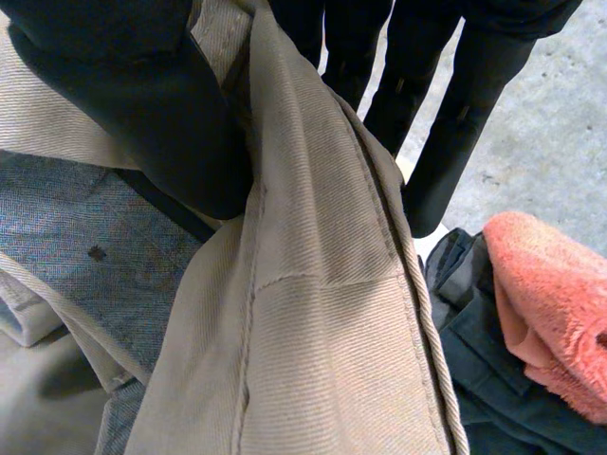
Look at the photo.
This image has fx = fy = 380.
Query: Quick one: depth of the orange towel seen at 551,294, in m?
Result: 0.194 metres
Query: Tell me the distance from the viewpoint to the dark garment seen at 492,378. Use m.
Result: 0.231 metres
Query: How far away does point 513,441 sit from the point where this was shot, in m?
Result: 0.235 metres
Query: Quick one: point 544,231 or point 515,432, which is farther out from the camera?
Result: point 544,231
